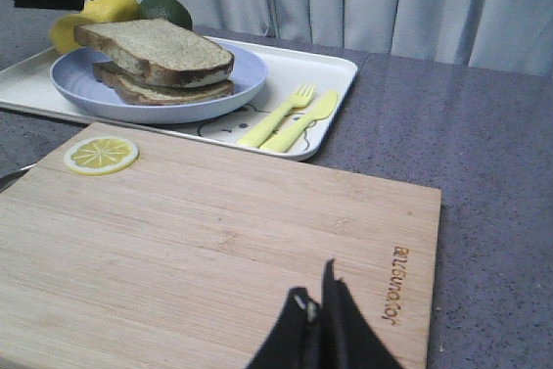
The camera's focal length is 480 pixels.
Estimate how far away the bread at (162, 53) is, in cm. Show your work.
Actual size ≈ 14.7 cm
Endpoints: (93, 23), (220, 79)
Size in the image = √((220 - 93)² + (79 - 23)²) = 139 px
Distance = focal length · actual size / size in the image = 480 · 14.7 / 139 = 50.8 cm
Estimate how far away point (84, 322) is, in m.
0.278
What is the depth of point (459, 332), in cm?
30.7
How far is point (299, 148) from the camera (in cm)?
47.0
